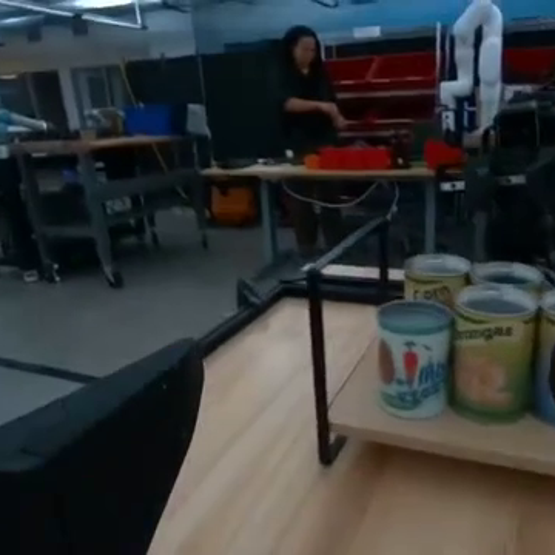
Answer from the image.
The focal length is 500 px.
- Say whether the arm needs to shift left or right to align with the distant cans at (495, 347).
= right
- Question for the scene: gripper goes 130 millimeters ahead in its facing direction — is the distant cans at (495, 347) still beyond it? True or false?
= true
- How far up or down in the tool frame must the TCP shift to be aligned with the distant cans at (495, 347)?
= down: 126 millimeters
